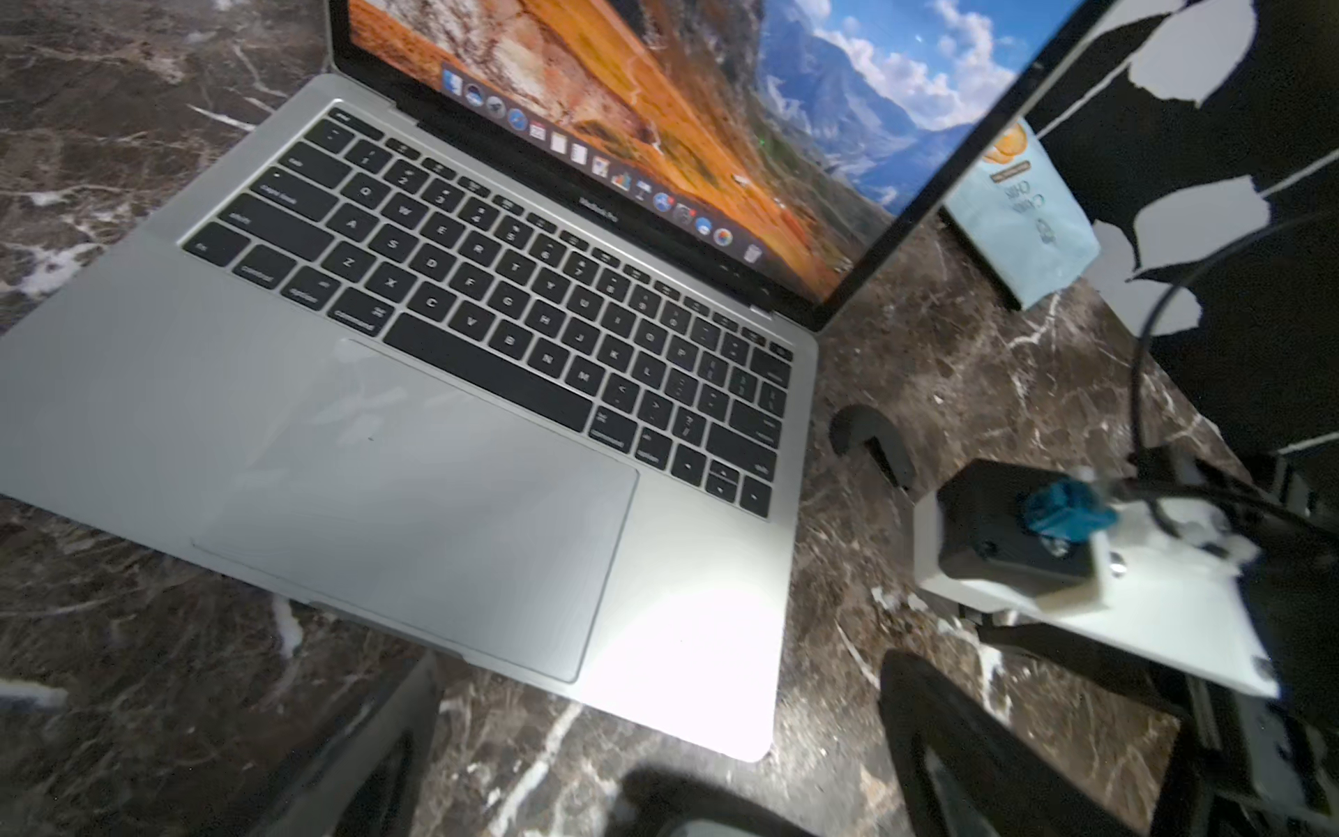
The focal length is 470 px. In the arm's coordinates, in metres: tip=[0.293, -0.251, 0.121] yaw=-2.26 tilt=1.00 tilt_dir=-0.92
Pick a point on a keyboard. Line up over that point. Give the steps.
Keyboard: pixel (360, 228)
Going straight down, the gripper lands at: (566, 673)
Offset right in the image ≈ -0.113 m
Offset up in the image ≈ 0.170 m
Image right, in the arm's axes = (cos(yaw), sin(yaw)) = (cos(-2.26), sin(-2.26)) = (-0.636, -0.772)
Image up, in the arm's axes = (-sin(yaw), cos(yaw)) = (0.772, -0.636)
Move = offset right · image right + offset up · image up = -0.113 · (-0.636, -0.772) + 0.170 · (0.772, -0.636) = (0.203, -0.021) m
Goal = tip + move = (0.293, -0.251) + (0.203, -0.021) = (0.496, -0.272) m
Length of the move = √(0.203² + (-0.021)²) = 0.204 m
Lined up before moving (within 0.02 m)? 0.204 ≥ 0.02, so no
